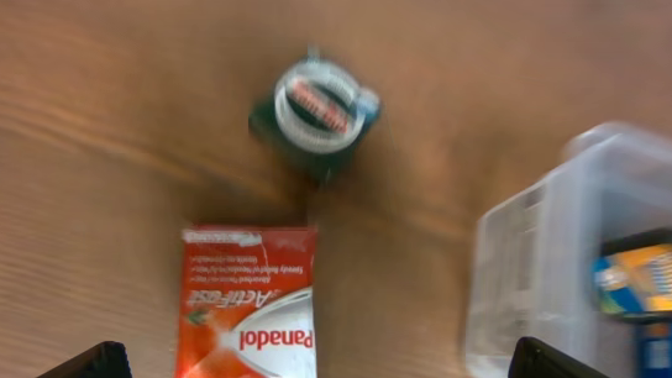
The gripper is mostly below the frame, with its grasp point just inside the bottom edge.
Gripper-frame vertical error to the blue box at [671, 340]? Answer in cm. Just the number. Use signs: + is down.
9.5

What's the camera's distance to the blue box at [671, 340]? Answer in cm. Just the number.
23.3

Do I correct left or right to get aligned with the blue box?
right

